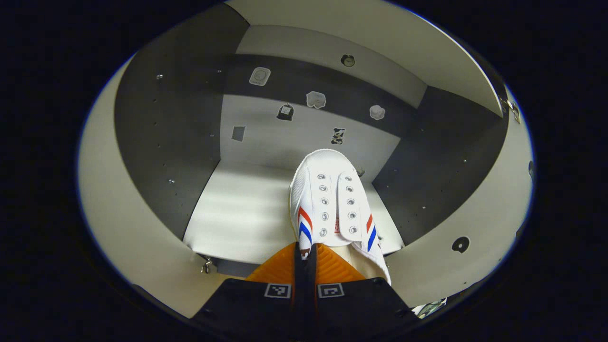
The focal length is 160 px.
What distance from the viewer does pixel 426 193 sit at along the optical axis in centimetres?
27.5

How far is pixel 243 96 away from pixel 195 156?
169 millimetres

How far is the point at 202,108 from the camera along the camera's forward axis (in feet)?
0.635

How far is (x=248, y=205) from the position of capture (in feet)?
0.931

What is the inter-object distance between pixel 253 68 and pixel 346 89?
0.202 metres

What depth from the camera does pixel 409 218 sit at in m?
0.307

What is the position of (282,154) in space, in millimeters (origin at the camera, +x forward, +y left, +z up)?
(384, 55, 47)

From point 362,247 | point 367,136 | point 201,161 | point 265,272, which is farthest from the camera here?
point 367,136

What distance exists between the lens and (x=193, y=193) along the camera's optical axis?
226 mm

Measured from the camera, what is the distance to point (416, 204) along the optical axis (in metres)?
0.297

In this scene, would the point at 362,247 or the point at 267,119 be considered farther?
the point at 267,119

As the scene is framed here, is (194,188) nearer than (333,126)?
Yes

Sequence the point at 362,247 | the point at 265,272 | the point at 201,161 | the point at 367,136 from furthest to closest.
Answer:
the point at 367,136, the point at 201,161, the point at 362,247, the point at 265,272

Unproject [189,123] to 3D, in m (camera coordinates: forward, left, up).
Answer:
(0.168, 0.169, 0.080)

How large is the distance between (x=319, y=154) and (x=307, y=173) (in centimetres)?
4.5

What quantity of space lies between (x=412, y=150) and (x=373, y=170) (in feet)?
0.507

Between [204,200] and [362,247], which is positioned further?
[204,200]

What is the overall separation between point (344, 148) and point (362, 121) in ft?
0.315

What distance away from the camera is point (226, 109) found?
27.8cm

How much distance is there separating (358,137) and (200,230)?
1.394 ft

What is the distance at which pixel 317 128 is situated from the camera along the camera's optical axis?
13.43 inches

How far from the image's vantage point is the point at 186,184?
0.195 meters

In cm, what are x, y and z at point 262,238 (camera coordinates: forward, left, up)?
(23.6, 7.2, -13.4)
